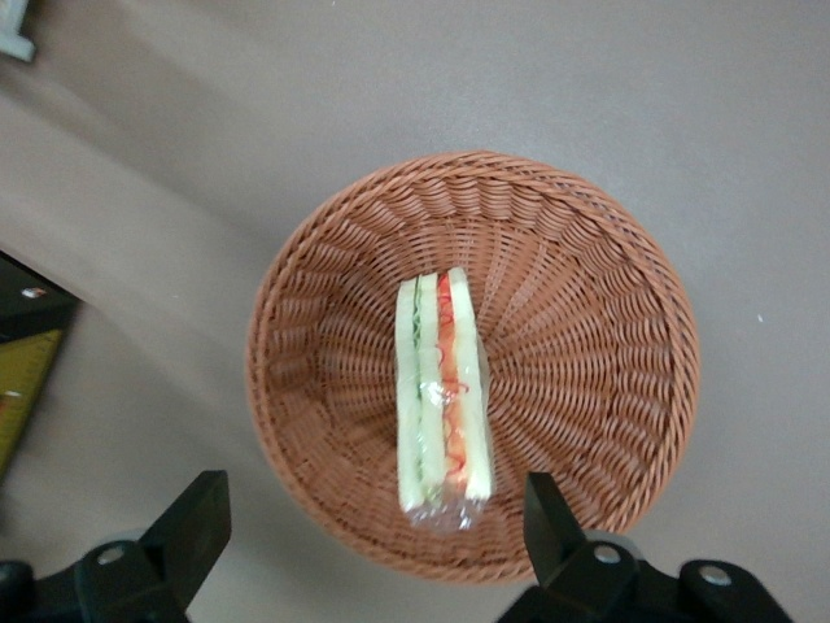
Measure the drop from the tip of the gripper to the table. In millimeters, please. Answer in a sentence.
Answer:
The drop is 219 mm.
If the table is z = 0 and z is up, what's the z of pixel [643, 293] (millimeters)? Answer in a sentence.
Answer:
It's 46 mm up.
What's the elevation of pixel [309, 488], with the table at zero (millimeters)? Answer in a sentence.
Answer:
It's 49 mm up.
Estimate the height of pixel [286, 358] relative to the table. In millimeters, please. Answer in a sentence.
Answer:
Its height is 34 mm.
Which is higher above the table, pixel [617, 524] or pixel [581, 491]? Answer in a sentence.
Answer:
It's pixel [617, 524].
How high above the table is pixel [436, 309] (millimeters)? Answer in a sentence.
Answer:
Its height is 54 mm.
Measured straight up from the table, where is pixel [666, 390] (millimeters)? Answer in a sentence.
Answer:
It's 49 mm up.
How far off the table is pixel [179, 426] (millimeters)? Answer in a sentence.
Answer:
It's 0 mm up.
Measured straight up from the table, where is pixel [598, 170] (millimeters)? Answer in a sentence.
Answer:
Its height is 0 mm.
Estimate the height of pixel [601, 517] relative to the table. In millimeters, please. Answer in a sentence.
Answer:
Its height is 48 mm.
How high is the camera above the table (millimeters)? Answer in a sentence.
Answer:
The camera is at 367 mm.
